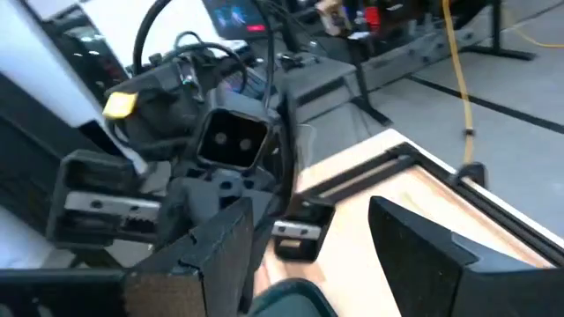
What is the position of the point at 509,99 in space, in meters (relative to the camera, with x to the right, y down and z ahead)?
(1.691, -0.461, 2.150)

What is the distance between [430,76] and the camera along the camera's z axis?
115.97 inches

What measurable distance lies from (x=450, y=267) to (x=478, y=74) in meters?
3.198

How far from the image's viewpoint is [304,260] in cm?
23.4

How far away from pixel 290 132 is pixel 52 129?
3.203m

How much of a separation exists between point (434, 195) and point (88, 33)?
3692 mm

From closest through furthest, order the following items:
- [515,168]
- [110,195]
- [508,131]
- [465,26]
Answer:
[110,195] < [515,168] < [508,131] < [465,26]

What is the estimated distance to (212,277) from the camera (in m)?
0.063

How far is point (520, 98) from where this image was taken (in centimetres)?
211.6

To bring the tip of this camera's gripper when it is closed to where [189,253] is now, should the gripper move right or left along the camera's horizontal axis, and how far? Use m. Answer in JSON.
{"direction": "left", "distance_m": 0.032}

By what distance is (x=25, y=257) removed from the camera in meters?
2.594

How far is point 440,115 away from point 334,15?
3.994 ft

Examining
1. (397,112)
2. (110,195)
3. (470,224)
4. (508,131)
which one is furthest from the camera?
(397,112)

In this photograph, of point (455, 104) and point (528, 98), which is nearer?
point (528, 98)

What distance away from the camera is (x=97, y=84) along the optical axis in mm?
3161

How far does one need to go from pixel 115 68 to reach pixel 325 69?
3013mm

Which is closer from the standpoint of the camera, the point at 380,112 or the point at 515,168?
the point at 515,168

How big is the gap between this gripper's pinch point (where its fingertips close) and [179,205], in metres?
0.099

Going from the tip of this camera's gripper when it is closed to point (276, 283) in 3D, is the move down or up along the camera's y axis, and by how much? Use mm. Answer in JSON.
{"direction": "down", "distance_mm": 211}

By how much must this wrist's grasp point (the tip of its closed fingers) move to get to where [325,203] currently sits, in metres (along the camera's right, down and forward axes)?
(0.021, 0.018, 0.128)

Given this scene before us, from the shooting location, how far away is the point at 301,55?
1262 millimetres

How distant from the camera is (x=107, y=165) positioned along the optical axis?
17.9 cm

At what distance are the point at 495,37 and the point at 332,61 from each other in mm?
2754

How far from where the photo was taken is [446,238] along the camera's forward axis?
0.072 m

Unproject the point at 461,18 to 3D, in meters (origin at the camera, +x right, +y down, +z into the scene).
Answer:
(1.937, -1.570, 3.151)

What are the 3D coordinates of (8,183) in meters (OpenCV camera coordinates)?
(-2.261, 0.195, 2.289)

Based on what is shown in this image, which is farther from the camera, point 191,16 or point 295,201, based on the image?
point 191,16
